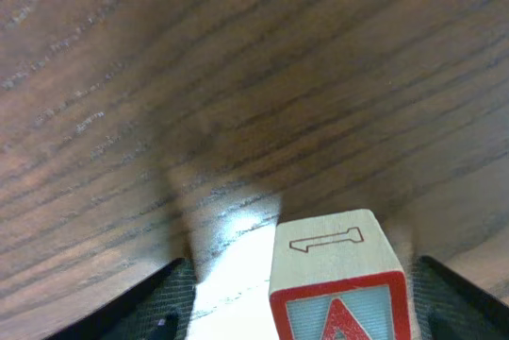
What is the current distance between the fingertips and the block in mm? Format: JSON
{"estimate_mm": 34}
